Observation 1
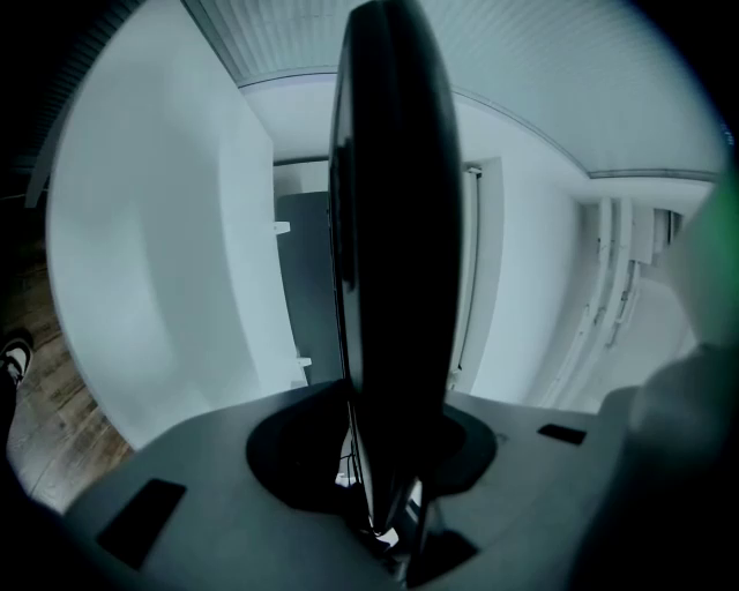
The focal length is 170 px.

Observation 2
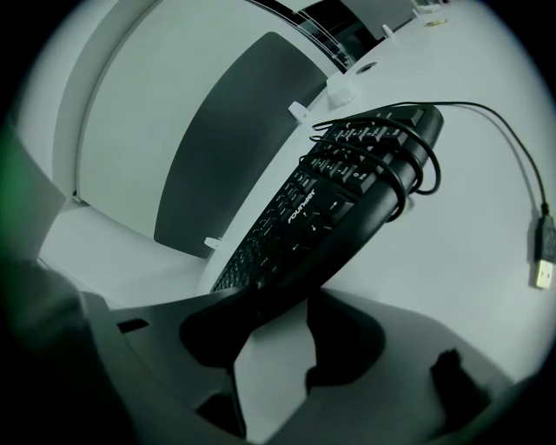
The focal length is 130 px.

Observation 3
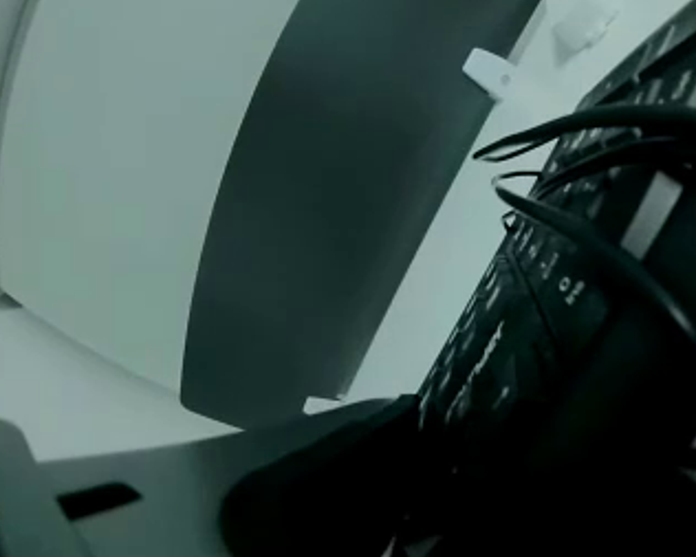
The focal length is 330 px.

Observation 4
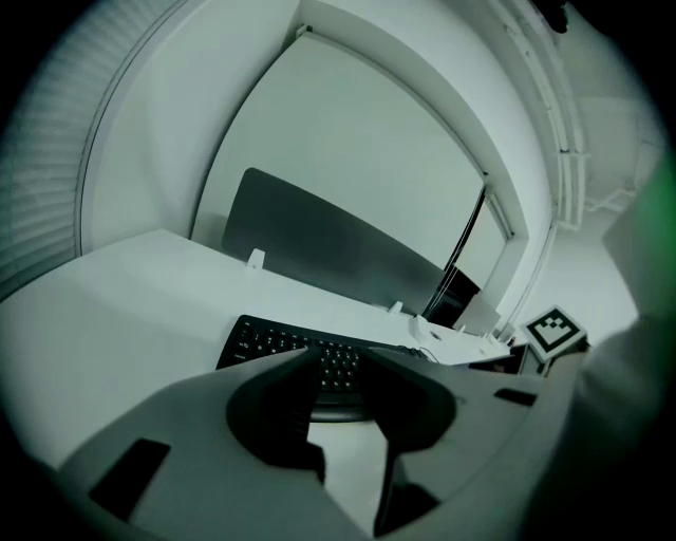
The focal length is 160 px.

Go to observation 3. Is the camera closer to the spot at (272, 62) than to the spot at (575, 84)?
No.
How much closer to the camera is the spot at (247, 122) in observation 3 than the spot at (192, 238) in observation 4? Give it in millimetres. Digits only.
132
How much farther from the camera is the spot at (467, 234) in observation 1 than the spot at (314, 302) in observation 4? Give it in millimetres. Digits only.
446
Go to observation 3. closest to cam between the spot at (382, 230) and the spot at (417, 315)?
spot at (417, 315)
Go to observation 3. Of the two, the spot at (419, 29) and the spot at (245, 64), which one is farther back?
spot at (245, 64)
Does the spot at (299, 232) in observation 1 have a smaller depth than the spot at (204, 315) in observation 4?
No.
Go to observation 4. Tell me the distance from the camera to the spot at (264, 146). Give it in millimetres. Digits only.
459
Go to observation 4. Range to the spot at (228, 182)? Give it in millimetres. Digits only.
471
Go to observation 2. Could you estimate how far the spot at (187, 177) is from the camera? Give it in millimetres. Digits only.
330
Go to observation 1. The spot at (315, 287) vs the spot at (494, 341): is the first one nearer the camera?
Yes.
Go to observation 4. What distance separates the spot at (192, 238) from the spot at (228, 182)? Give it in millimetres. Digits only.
264
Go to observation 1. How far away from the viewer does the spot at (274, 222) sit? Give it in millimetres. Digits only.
522
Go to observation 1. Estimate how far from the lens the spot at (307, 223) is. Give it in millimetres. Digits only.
550
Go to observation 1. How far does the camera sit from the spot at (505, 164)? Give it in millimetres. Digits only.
623
